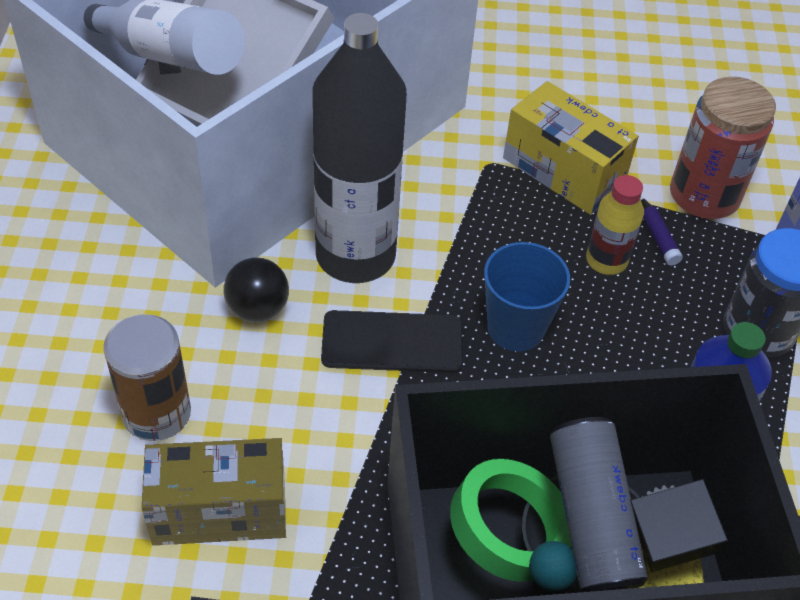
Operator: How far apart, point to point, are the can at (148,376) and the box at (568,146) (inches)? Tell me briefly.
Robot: 20.9 inches or so.
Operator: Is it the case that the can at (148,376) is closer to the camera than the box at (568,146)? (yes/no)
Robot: Yes
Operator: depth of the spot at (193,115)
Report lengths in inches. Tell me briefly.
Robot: About 46.4 inches.
